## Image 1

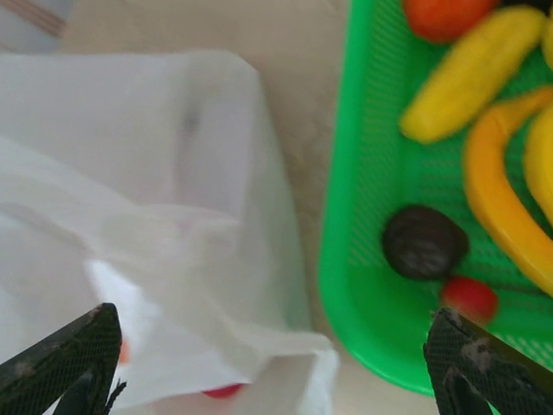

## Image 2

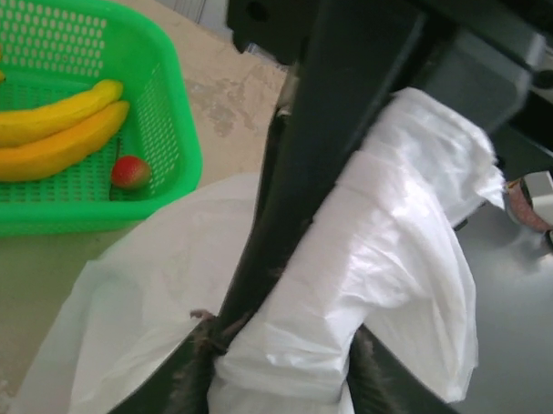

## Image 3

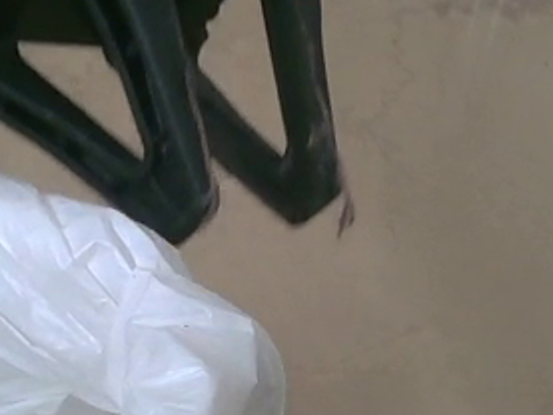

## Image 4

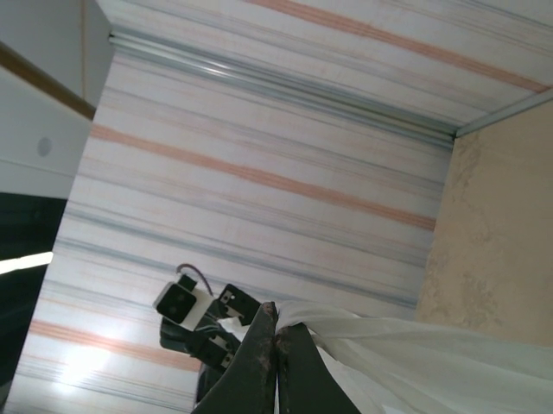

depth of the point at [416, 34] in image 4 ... 60 cm
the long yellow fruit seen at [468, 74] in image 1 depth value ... 28 cm
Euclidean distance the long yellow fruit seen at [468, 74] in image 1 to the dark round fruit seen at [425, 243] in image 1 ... 13 cm
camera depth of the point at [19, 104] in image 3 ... 15 cm
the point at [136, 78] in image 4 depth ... 91 cm
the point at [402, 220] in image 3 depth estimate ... 48 cm
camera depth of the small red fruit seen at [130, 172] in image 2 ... 35 cm
